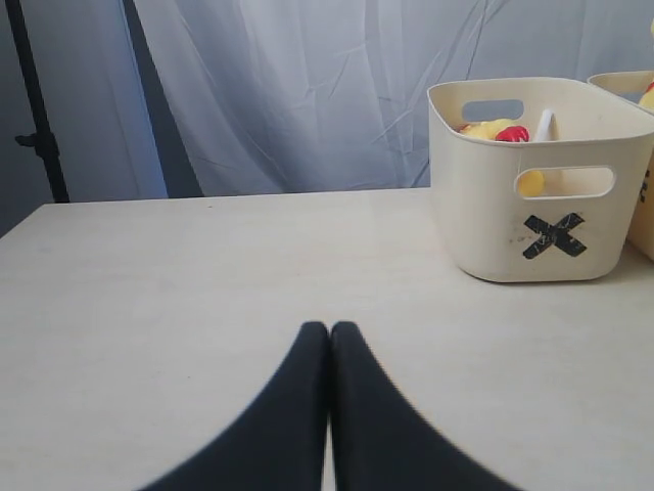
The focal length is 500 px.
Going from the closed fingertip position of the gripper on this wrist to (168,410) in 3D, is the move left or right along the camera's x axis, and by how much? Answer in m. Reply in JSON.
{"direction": "left", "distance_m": 0.116}

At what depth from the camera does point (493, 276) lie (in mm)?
478

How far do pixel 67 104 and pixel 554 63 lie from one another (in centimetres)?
82.6

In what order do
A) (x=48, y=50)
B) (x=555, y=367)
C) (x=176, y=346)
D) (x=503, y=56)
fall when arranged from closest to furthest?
1. (x=555, y=367)
2. (x=176, y=346)
3. (x=503, y=56)
4. (x=48, y=50)

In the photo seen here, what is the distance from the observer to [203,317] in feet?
1.52

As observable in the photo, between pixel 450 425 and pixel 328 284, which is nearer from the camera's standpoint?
pixel 450 425

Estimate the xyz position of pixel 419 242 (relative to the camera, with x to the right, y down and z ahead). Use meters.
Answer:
(0.105, 0.023, 0.563)

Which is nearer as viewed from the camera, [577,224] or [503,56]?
[577,224]

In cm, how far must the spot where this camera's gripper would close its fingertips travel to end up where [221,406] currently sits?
27.9

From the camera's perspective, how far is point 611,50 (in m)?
0.75

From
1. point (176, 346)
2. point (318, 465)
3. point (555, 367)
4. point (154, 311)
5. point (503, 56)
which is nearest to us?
point (318, 465)

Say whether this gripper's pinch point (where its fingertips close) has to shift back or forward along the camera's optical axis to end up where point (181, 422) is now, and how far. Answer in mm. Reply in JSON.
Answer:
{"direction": "forward", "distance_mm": 237}

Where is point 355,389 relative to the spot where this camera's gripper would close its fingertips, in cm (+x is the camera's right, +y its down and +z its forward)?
(0.3, -0.4, -3.4)

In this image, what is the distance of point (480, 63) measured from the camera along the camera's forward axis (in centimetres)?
76.4

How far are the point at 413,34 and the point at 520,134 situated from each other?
0.38m

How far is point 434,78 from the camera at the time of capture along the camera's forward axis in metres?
0.78

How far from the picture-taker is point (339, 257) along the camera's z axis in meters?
0.55

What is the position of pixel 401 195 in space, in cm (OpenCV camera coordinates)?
(10.3, -3.7, 68.3)

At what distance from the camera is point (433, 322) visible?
17.25 inches

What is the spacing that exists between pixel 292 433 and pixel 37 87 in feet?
2.75

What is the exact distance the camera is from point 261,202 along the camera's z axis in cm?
68.9

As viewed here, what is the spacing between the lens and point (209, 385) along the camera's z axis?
0.39 m

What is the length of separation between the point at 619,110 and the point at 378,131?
0.40 meters

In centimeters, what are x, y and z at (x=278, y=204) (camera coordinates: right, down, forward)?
(-6.4, -2.5, 68.2)

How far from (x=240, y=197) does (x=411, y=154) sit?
310mm
